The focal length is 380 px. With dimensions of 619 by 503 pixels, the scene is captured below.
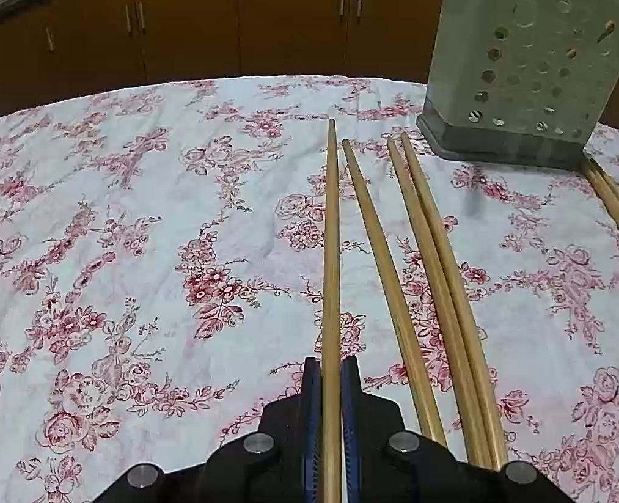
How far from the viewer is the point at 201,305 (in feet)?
0.492

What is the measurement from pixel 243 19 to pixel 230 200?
4.058ft

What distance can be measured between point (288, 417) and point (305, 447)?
0.040 ft

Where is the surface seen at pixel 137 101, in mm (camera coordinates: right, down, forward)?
(-150, -131, 286)

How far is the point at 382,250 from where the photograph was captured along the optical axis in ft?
0.564

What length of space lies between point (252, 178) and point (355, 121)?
95 millimetres

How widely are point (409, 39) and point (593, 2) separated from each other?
1.228 meters

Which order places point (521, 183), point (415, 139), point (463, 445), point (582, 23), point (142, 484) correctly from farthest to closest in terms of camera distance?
point (415, 139), point (521, 183), point (582, 23), point (463, 445), point (142, 484)

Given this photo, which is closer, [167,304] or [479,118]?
[167,304]

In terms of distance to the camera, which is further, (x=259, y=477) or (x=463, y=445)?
(x=463, y=445)

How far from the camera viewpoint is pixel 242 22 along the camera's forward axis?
113.7 centimetres

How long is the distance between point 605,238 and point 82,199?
32.5 centimetres

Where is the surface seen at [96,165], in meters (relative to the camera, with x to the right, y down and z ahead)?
(-0.143, -0.059, 0.221)

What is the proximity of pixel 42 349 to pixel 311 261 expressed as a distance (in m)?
0.129

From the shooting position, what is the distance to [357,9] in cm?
110.2

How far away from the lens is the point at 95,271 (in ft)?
0.526

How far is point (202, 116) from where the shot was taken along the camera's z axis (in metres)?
0.260

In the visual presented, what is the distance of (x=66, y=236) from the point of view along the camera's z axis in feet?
0.576

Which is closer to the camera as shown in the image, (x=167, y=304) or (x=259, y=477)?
(x=259, y=477)

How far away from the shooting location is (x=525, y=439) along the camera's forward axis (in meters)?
0.110

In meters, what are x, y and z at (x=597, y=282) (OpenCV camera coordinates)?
(0.156, 0.015, 0.161)

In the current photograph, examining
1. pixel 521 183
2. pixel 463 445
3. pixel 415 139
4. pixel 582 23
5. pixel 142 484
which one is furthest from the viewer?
pixel 415 139

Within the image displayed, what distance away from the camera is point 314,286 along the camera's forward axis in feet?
0.517
